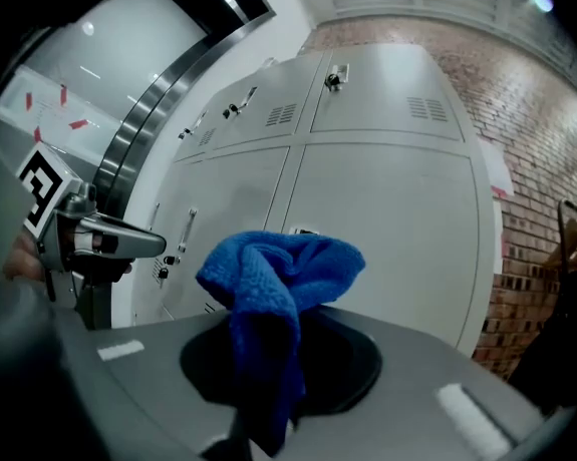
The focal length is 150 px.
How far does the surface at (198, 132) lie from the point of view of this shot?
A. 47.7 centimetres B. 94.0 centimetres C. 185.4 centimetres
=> A
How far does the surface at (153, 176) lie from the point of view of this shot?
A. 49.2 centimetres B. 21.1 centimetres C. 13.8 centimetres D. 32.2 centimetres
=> A
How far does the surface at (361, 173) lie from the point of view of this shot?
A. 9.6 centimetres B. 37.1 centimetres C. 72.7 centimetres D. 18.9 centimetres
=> D
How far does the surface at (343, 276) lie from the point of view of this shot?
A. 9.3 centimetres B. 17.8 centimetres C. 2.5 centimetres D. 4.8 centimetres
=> A
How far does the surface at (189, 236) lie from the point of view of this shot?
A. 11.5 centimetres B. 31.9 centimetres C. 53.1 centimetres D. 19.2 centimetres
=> B
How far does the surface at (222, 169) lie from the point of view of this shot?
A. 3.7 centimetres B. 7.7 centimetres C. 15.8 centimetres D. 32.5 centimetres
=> D
